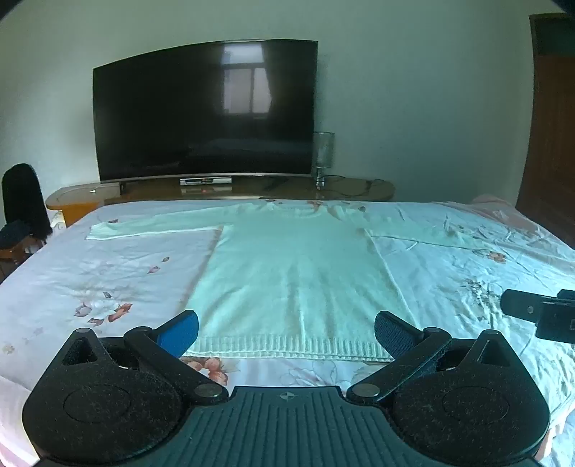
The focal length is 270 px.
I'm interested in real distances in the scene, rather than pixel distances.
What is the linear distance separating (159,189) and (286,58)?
90.0 cm

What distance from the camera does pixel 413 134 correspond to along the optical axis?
54.11 inches

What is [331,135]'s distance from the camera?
4.238 feet

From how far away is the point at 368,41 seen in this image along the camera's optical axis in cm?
111.5

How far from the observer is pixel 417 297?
445 millimetres

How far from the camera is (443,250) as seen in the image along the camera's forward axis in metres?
0.612

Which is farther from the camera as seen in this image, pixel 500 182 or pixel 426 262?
pixel 500 182

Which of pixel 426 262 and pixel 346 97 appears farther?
pixel 346 97

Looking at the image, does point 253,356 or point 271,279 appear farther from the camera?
point 271,279

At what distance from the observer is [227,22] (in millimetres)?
1059

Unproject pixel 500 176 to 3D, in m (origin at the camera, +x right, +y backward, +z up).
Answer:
(1.521, -1.426, 0.519)

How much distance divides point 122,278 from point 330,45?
4.791 ft

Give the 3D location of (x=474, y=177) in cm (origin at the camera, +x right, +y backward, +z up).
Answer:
(126.2, -145.6, 48.4)

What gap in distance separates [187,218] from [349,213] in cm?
46.7

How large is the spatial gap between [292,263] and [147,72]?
1.200 m

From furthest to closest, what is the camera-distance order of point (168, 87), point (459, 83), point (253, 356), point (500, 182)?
point (500, 182), point (459, 83), point (168, 87), point (253, 356)

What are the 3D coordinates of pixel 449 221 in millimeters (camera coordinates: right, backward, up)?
(544, -786, 93)

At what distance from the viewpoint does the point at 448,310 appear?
0.412 metres

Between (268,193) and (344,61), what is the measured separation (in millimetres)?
865

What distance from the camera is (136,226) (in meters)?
0.636

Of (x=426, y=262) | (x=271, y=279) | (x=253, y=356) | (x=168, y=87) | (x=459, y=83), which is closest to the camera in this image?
(x=253, y=356)

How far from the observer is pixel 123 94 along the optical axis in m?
1.003

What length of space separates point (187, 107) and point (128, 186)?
1.839 feet
